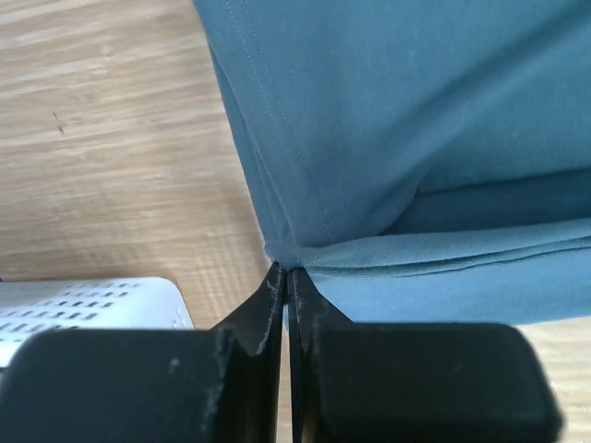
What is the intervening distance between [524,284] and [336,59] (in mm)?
157

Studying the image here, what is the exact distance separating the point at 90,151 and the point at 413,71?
18.5cm

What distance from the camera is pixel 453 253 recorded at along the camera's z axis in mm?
180

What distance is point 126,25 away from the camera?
179 millimetres

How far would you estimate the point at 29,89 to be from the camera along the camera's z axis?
0.201 metres

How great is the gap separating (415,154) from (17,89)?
220mm

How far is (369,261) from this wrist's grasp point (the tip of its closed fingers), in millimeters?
56

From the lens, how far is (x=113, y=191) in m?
0.226

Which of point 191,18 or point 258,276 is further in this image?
point 258,276

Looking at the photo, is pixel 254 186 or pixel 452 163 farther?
pixel 254 186

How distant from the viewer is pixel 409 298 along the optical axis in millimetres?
211

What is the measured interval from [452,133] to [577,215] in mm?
78

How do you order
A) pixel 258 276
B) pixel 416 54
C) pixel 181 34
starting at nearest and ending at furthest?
pixel 416 54 → pixel 181 34 → pixel 258 276

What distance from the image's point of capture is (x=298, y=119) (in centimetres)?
17.7

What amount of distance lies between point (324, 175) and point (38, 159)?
0.586ft

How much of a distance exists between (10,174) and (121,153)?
0.269 ft

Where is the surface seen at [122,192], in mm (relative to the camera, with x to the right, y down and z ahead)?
(-109, -20, 226)

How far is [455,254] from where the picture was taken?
0.592ft

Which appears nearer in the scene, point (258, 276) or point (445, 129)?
point (445, 129)

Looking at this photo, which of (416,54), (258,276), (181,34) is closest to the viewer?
(416,54)

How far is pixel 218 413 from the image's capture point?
0.032 m

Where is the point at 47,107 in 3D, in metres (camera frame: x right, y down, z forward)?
(-0.142, -0.066, 0.205)

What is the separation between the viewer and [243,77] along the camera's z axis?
17.3cm

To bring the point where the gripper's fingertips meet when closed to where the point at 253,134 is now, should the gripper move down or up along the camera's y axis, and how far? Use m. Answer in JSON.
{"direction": "up", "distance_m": 0.063}

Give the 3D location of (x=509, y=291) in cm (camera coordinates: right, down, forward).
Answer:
(12.0, 3.8, 20.3)

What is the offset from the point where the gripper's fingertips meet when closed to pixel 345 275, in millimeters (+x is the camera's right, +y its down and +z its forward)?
(31, 11, 53)

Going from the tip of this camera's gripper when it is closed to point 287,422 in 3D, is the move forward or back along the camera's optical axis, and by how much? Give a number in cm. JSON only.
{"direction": "back", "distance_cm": 4.2}
